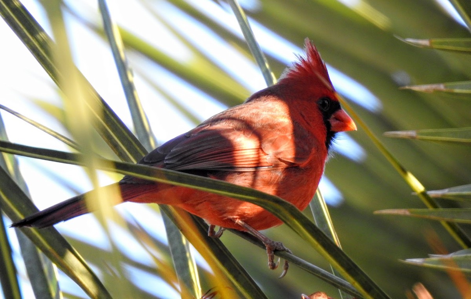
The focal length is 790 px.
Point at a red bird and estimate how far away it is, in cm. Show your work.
Position in the image: (243, 153)
Opposite edges: (14, 224), (344, 111)
Span in the image = sqrt((344 - 14)**2 + (224 - 111)**2) = 349 px
True span ~ 20.5 cm
Depth = focal length * true span / span in the image = 790 * 20.5 / 349 = 46.4 cm
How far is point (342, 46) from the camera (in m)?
0.446
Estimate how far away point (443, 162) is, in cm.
41.3
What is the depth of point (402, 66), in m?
0.432
